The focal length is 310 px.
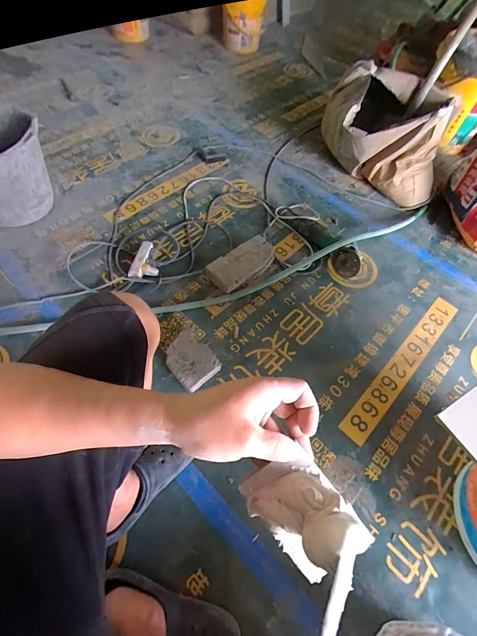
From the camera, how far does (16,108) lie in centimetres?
83.7

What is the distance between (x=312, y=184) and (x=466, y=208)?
0.538 metres

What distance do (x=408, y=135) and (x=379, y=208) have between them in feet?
0.834

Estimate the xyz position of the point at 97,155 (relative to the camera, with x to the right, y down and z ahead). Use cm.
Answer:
(-49.4, -56.7, 109.3)

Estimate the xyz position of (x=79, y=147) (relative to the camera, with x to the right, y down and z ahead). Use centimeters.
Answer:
(-55.5, -59.6, 109.4)

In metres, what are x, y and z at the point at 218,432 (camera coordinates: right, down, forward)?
(-0.016, 0.090, 0.247)

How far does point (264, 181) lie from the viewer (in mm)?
1304

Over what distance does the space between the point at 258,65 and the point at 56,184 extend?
128.2 cm

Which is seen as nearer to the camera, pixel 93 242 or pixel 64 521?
pixel 64 521

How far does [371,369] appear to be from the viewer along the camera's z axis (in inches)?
32.95

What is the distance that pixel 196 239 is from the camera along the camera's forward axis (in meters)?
1.031

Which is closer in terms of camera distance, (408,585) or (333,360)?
(408,585)

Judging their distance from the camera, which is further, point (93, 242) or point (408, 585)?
point (93, 242)

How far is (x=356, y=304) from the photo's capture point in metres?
0.944

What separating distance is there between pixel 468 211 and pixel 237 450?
3.961 ft

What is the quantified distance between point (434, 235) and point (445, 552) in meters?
0.942

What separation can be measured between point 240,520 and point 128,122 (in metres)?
1.412

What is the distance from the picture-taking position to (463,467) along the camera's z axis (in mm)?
719

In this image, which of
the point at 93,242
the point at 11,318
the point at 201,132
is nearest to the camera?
the point at 11,318

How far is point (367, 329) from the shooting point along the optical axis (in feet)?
2.946

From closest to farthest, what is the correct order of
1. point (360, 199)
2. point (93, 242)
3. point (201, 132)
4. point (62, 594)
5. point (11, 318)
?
point (62, 594) < point (11, 318) < point (93, 242) < point (360, 199) < point (201, 132)

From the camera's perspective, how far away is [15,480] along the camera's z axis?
339 millimetres

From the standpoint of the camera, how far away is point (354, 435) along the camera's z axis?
2.449ft
